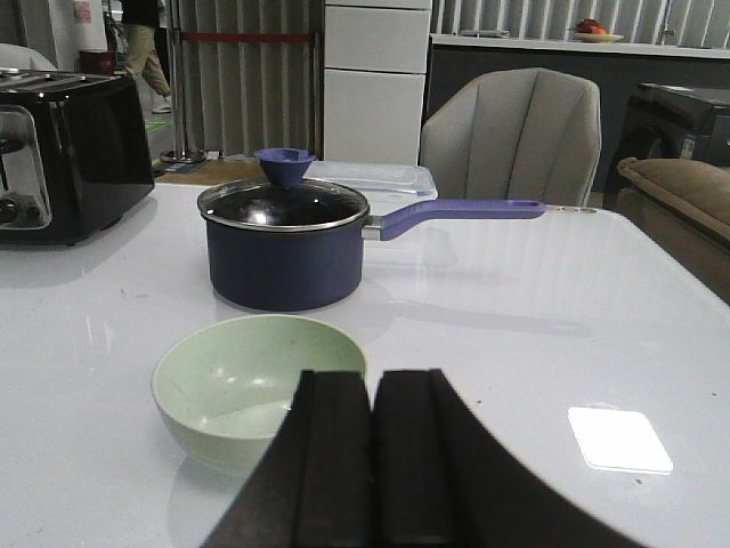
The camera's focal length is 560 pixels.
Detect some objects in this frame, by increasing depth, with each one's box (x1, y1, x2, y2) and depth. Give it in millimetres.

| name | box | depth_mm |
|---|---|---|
| light green bowl | [152, 314, 366, 476] | 430 |
| dark blue saucepan | [197, 177, 545, 312] | 514 |
| black toaster | [0, 68, 154, 244] | 634 |
| clear plastic container | [305, 161, 438, 215] | 751 |
| brown cushion | [617, 158, 730, 242] | 1433 |
| beige upholstered chair | [420, 68, 601, 206] | 1552 |

